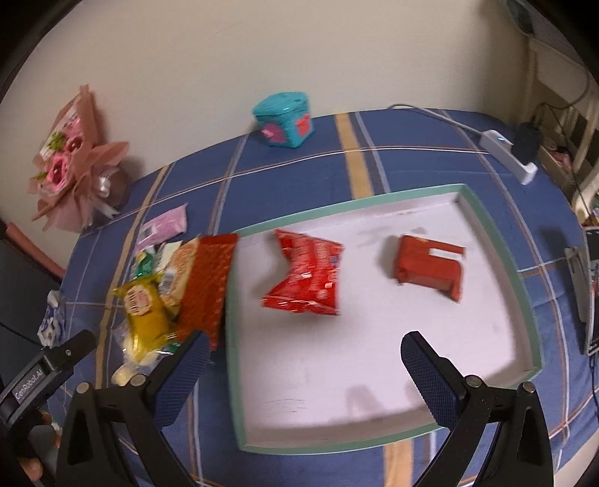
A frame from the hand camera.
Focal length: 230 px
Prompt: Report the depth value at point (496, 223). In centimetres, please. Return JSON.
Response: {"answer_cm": 21.7}

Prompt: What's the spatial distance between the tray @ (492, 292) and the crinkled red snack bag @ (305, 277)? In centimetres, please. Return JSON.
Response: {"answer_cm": 19.9}

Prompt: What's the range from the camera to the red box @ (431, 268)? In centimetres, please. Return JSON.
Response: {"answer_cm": 18.8}

